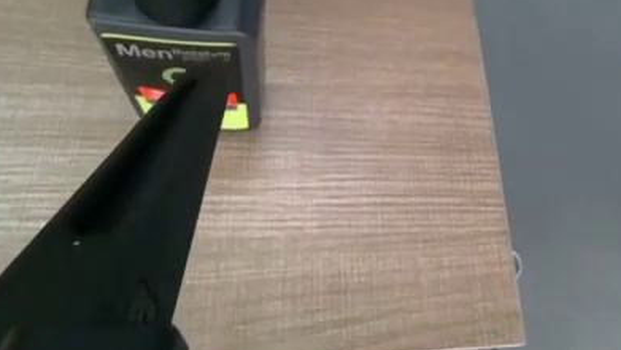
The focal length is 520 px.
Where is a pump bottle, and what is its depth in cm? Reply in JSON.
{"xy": [175, 13], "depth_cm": 18.1}
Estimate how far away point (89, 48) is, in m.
0.288
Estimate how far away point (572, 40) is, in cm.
122.1
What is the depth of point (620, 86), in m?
1.185
